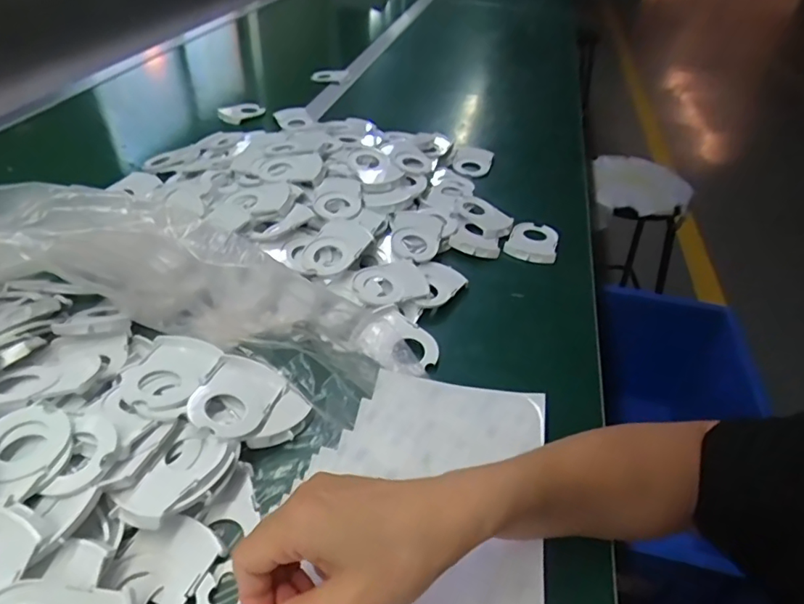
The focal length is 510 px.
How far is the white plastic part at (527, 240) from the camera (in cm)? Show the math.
Edges: (504, 244), (557, 244)
Actual size ≈ 6.5 cm
Size in pixels = 557 - 504 = 53 px
Distance = focal length · actual size / size in pixels = 510 · 6.5 / 53 = 62.5 cm
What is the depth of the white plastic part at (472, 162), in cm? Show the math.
Edges: (451, 162), (492, 162)
Actual size ≈ 6.3 cm
Size in pixels = 492 - 451 = 41 px
Distance = focal length · actual size / size in pixels = 510 · 6.3 / 41 = 78.4 cm
